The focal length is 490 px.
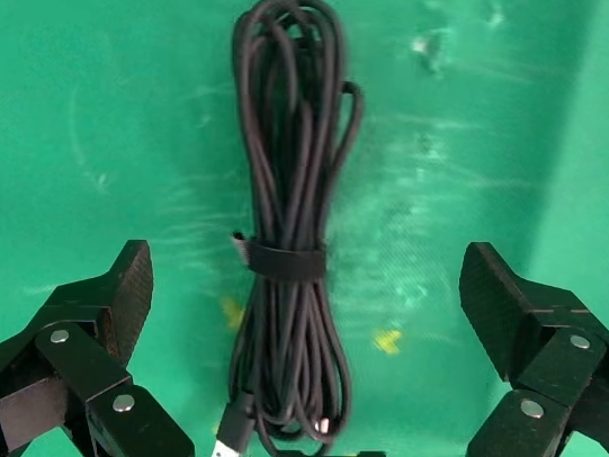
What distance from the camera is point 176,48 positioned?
17.9cm

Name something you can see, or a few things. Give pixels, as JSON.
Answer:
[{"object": "data cable", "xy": [287, 232]}]

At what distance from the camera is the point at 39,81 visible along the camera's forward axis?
18.4 cm

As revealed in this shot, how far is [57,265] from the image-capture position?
0.203m

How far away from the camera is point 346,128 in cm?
17.4

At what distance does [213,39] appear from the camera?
6.99 inches

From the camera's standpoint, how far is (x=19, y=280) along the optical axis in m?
0.206

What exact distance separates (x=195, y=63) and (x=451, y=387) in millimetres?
166

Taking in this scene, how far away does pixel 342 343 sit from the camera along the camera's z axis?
0.672ft

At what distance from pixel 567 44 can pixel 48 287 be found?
22.3 cm

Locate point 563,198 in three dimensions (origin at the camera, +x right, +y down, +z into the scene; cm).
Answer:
(9.6, -1.1, 18.6)

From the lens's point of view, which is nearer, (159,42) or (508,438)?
(508,438)

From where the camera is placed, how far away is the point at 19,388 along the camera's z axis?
0.095 metres

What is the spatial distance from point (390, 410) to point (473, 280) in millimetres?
89

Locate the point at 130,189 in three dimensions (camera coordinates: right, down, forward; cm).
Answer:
(-7.0, -1.6, 19.3)

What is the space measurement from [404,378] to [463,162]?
3.62 inches

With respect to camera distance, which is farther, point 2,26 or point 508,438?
point 2,26
